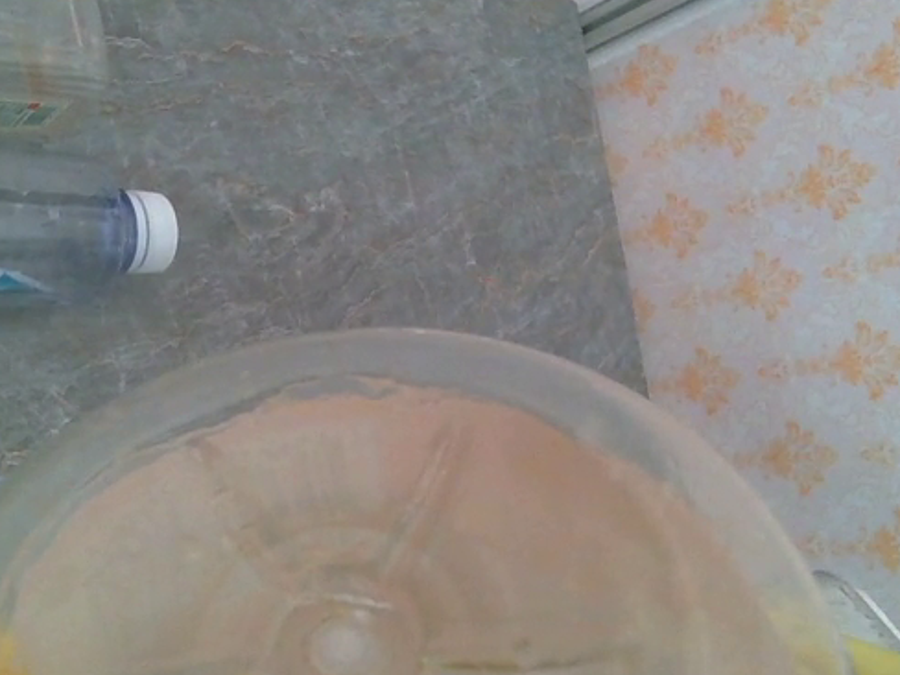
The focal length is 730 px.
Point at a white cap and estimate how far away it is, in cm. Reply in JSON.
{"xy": [153, 211], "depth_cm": 27.4}
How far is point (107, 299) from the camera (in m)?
0.301
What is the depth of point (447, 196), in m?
0.473
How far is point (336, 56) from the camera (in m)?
0.422
